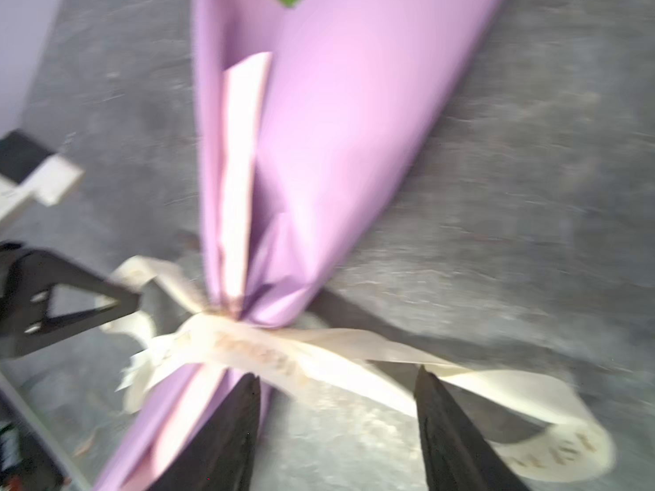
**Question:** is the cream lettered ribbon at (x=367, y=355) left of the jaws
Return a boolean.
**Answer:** false

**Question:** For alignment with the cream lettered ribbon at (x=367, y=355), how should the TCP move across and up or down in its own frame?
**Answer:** right: 2.1 centimetres; down: 7.0 centimetres

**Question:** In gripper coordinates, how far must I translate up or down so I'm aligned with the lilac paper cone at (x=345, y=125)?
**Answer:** up: 6.0 centimetres

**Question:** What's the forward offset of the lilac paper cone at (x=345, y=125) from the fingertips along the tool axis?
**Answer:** 9.2 centimetres

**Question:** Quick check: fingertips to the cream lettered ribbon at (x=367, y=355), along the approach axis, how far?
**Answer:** 7.2 centimetres

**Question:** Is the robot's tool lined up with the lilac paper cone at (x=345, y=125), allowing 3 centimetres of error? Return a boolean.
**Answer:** false

